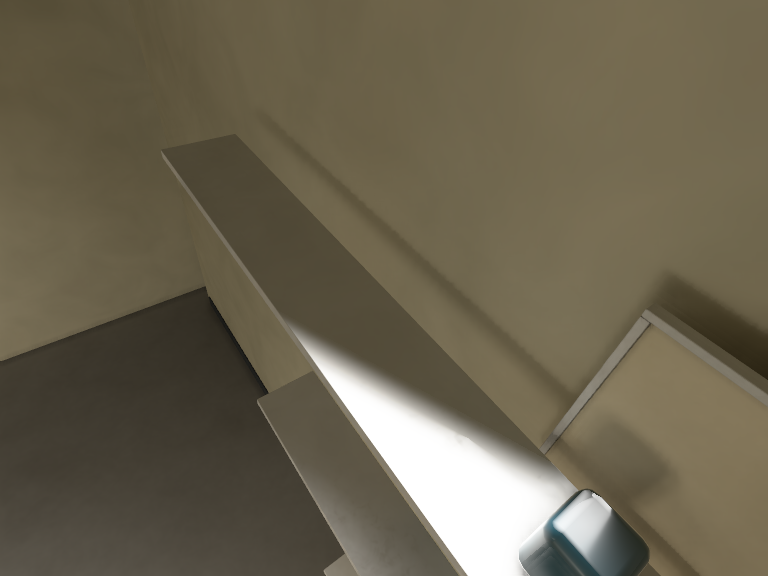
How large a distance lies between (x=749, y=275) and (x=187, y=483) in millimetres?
2963

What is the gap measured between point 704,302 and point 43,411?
11.887 feet

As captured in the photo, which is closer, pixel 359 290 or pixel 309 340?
pixel 309 340

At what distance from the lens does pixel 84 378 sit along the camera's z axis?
310.2 cm

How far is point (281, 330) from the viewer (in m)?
2.139

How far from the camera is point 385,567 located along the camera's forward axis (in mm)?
1094

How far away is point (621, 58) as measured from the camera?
1.608ft

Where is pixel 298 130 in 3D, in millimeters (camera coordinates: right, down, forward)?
(-231, -425, 1198)

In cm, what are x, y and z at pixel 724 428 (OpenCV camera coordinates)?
(35.5, 14.6, 46.3)

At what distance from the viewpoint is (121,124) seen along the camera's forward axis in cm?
266.0

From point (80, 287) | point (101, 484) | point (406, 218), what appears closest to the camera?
point (406, 218)

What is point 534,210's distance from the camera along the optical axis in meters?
0.662

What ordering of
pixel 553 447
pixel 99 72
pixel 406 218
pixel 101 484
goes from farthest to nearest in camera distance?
pixel 101 484
pixel 99 72
pixel 406 218
pixel 553 447

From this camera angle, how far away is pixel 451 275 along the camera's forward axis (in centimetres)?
88.6

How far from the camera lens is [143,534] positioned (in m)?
2.469

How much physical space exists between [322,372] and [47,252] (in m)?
3.010

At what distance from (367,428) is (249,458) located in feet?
8.142

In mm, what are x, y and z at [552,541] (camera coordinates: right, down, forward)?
(176, 264, 462)

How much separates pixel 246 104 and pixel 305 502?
2.249 meters

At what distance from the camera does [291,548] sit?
2489 millimetres

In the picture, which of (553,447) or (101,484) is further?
(101,484)

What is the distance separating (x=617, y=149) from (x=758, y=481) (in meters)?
0.386
